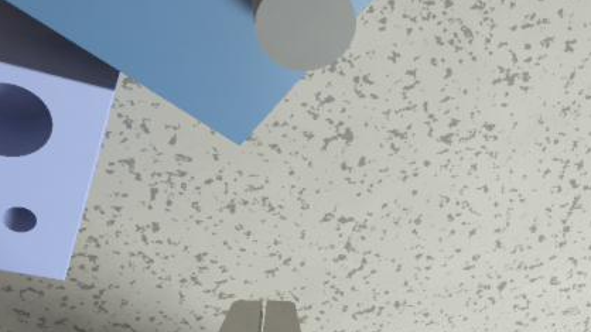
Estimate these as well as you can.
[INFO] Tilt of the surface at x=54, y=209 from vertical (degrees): 90°
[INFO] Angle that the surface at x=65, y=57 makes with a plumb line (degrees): 0°
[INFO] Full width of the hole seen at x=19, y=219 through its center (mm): 15 mm
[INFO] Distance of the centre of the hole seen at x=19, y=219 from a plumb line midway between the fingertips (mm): 151 mm
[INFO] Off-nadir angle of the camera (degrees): 35°
